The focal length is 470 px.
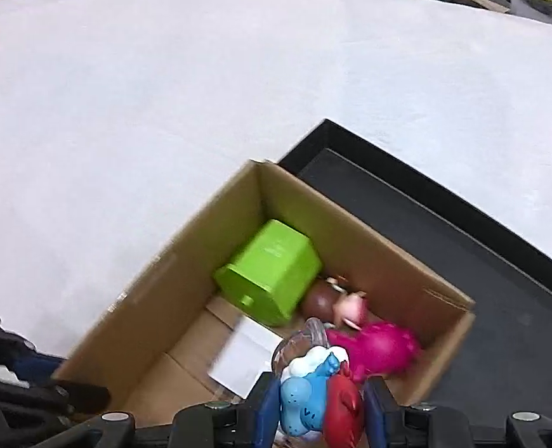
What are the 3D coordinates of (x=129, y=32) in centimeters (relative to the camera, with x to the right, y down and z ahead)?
(-17.4, -22.6, 50.5)

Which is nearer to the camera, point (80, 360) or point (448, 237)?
point (80, 360)

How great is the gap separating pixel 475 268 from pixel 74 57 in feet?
1.577

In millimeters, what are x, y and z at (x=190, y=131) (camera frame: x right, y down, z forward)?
(-79, -86, 428)

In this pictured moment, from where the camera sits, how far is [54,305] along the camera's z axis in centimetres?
36.0

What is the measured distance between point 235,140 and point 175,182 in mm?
66

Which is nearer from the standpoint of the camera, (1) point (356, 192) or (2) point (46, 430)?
(2) point (46, 430)

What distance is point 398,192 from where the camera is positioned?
37.9cm

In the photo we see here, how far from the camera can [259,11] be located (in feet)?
1.642

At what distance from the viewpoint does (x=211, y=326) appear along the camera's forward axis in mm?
333

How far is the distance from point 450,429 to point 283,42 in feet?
1.499

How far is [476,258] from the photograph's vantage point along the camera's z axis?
0.346 m

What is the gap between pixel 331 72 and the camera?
449mm

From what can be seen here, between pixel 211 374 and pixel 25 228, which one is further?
pixel 25 228

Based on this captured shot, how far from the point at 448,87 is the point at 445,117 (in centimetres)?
4.0

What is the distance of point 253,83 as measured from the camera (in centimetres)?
44.9

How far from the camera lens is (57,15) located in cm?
54.6
